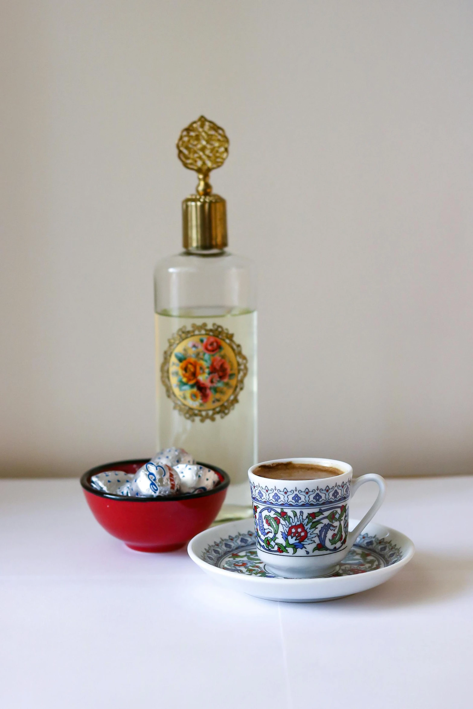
- Could you tell me how far apart the glass bottle located at column 208, row 329 and the red bowl located at column 154, row 510 really are (centimetres)? A rough figure will do.
- 13 centimeters.
- What is the direct line distance between the decorative floral saucer located at column 262, row 583 and the white coffee cup located at column 307, row 518 (centimetres)? A rough figure will do.
- 4 centimeters.
- From the camera's viewpoint, is the gold ornate stopper closer in than the decorative floral saucer?
- No.
- If you stretched a string from the gold ornate stopper located at column 204, row 203 straight to the spot at column 279, row 285, how long would it be (centimetres)? A rough figure will do.
- 13 centimeters.
- 20 centimeters: is the white coffee cup farther than that from the camera?
- Yes.
- Quick sanity check: the glass bottle more than 160 centimeters out from the camera?
- No.
- what depth is the red bowl at
I need it in centimetres. A rough figure will do.
- 61 centimeters.
